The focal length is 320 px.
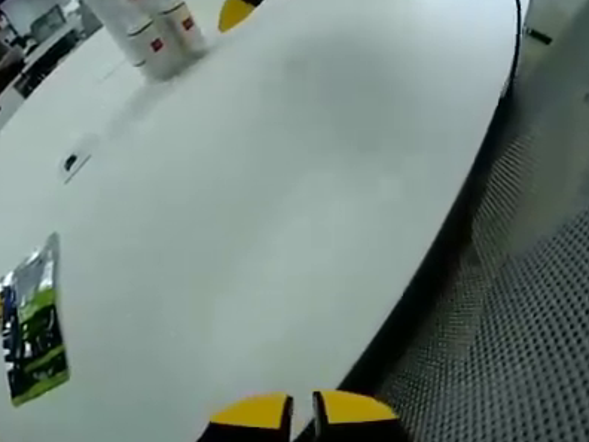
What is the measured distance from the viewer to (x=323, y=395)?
96 millimetres

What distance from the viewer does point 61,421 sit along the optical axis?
16.1cm

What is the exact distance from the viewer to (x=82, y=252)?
0.786 feet

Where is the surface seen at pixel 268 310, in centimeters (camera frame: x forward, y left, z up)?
(17.5, 1.5, -5.1)

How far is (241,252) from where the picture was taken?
19.8cm

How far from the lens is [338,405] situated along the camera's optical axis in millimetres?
88

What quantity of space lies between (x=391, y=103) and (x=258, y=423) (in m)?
0.239

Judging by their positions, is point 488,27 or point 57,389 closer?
point 57,389

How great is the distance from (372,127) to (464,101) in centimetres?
8.8

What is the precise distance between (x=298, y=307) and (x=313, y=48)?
0.272m

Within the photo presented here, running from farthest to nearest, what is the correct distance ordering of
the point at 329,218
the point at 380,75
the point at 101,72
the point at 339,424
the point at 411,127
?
1. the point at 101,72
2. the point at 380,75
3. the point at 411,127
4. the point at 329,218
5. the point at 339,424

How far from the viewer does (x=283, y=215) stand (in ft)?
0.671

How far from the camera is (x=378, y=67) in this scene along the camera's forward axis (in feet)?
0.865

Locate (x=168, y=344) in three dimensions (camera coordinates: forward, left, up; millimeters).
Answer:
(177, 80, -77)

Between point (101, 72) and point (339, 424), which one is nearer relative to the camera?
point (339, 424)

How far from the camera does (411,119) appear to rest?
0.222 m

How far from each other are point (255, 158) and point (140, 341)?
15.7 centimetres
